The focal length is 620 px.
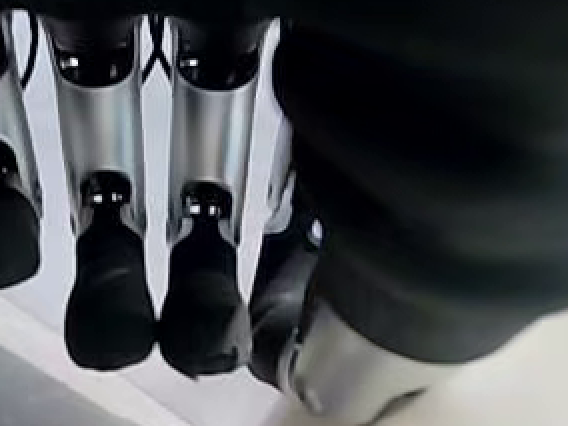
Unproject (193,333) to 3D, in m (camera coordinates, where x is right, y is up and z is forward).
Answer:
(-0.019, -0.025, 0.125)

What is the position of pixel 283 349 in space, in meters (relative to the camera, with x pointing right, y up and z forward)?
(0.000, -0.027, 0.123)

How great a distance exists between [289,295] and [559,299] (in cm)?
5.9

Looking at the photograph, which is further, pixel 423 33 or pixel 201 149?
pixel 201 149

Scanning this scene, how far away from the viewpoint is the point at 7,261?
120mm

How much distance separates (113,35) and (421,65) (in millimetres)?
75

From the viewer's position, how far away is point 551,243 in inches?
2.85

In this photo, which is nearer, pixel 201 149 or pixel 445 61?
pixel 445 61

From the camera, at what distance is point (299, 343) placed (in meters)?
0.11

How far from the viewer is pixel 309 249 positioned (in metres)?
0.13

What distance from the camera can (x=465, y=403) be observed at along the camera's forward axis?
4.45 inches

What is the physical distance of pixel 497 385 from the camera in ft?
0.37

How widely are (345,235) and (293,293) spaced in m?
0.05

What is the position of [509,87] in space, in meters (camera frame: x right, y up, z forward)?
(0.019, 0.010, 0.059)

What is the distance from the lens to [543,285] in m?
0.08

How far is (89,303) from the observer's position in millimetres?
130

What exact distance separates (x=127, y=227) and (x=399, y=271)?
0.08 metres

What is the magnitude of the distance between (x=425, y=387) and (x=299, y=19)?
0.224 feet

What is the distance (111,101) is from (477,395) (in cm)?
9.1

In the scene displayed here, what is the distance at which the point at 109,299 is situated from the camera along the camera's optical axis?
131mm
